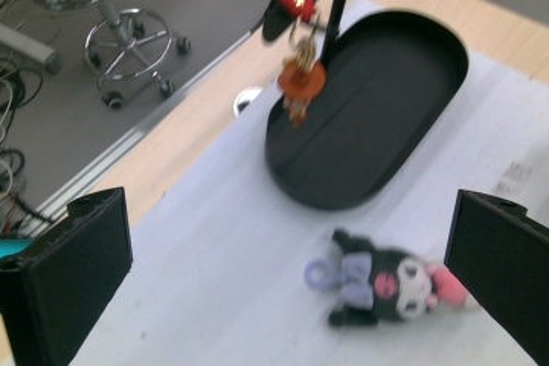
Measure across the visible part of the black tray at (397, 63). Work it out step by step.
Real span ~ 14.3 cm
Edges: (328, 74), (410, 152)
Span in pixels = sqrt((410 - 328)**2 + (152 - 74)**2) = 113 px
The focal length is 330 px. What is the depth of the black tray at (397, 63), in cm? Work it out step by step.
Depth = focal length * real span / span in pixels = 330 * 14.3 / 113 = 41.8 cm
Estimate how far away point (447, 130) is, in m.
0.392
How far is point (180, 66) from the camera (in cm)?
127.9
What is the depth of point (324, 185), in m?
0.375
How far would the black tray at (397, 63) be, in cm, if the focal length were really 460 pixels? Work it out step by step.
Depth = focal length * real span / span in pixels = 460 * 14.3 / 113 = 58.2 cm
